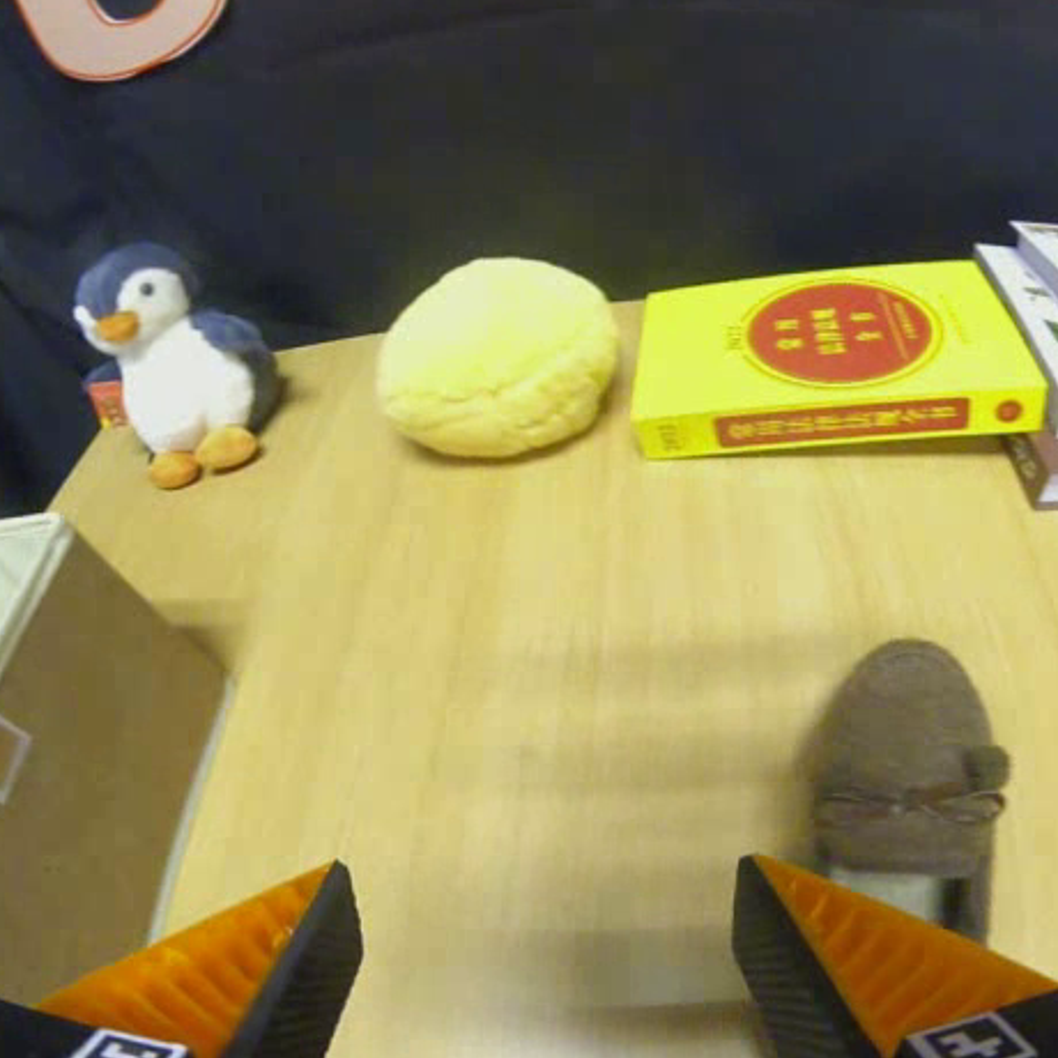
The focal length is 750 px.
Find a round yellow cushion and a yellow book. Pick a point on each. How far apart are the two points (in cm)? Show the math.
Round yellow cushion: pixel (497, 357), depth ~ 45.5 cm
Yellow book: pixel (831, 357), depth ~ 45.1 cm
Gap across the image ~ 21.7 cm
Depth gap = 45.5 - 45.1 = 0.4 cm
Total distance = sqrt(gap across the image**2 + depth gap**2) = sqrt(21.7**2 + 0.4**2) = 21.7 cm
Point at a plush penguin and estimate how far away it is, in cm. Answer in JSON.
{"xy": [175, 364], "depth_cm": 53.8}
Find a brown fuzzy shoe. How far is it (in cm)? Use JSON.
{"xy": [907, 778], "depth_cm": 24.5}
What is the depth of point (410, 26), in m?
0.47
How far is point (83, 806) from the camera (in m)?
0.30
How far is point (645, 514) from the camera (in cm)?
46.7
